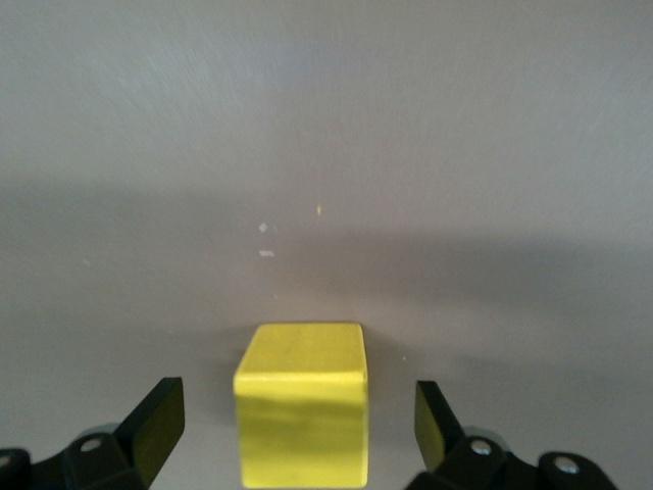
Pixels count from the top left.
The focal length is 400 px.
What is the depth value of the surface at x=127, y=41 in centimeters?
17.0 centimetres.

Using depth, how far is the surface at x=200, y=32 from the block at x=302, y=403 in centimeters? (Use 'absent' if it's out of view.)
15.7 centimetres.

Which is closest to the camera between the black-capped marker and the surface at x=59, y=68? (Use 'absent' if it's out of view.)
absent

